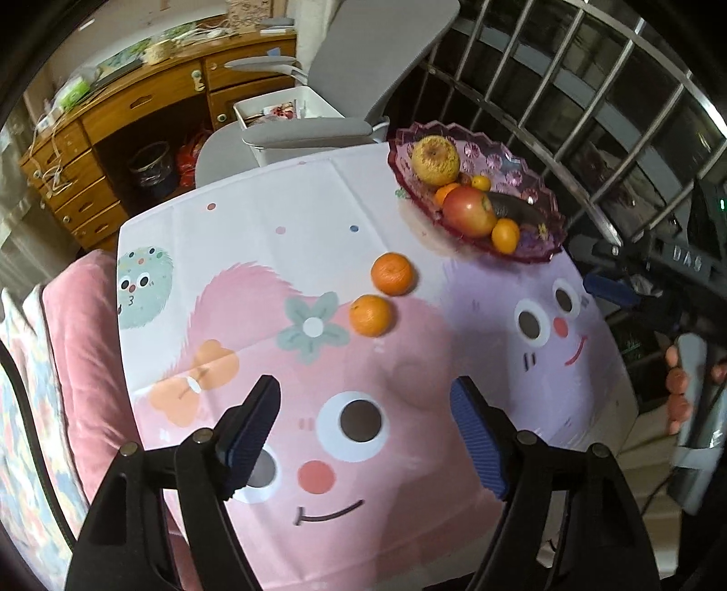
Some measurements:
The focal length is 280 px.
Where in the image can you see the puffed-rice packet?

puffed-rice packet not found

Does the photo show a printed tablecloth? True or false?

true

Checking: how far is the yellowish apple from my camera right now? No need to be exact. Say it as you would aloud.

thirty-two centimetres

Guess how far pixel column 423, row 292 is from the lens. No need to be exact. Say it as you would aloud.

thirty-two centimetres

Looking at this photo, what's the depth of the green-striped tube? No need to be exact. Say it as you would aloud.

not visible

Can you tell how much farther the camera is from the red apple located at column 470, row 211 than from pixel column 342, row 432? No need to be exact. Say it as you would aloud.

four centimetres

